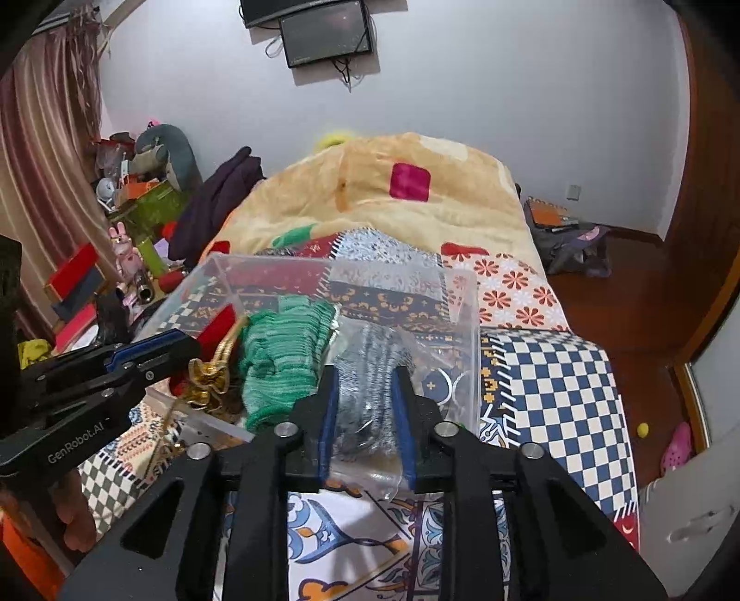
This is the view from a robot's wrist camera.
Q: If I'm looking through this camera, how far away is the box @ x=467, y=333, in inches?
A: 6.8
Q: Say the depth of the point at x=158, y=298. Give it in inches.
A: 31.3
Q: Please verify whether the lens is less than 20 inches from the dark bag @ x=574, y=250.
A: no
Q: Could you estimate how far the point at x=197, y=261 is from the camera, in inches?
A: 29.1
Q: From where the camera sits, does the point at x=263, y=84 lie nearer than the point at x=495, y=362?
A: no
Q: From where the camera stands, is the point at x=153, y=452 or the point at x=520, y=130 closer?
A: point at x=153, y=452
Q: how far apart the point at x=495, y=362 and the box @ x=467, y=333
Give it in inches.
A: 3.3
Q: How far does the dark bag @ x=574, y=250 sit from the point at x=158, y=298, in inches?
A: 64.3
